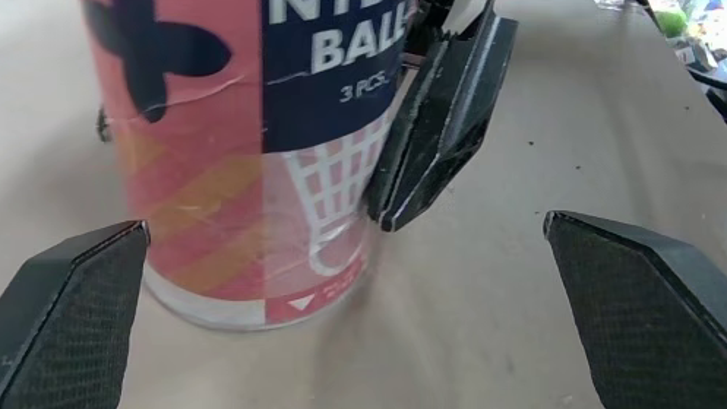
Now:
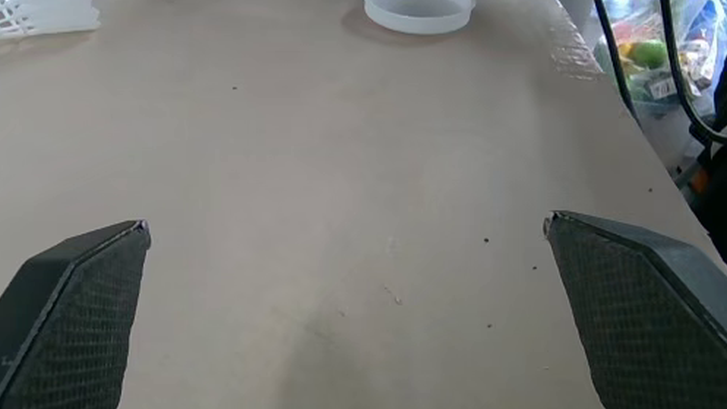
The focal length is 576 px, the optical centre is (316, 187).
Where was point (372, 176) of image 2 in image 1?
hidden
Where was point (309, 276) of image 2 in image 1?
hidden
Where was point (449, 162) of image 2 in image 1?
hidden
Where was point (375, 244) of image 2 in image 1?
hidden
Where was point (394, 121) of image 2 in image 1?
hidden
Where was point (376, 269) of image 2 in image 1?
hidden
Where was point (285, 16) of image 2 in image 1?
out of view
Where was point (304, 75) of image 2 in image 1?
out of view
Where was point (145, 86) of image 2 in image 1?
hidden
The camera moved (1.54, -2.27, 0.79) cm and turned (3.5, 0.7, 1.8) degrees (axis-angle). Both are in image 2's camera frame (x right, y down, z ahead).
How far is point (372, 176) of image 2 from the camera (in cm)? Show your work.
In image 1: hidden, so can't triangulate
Estimated depth: about 22.0 cm
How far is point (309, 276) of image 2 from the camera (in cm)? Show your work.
In image 1: hidden, so can't triangulate
Estimated depth: about 17.8 cm
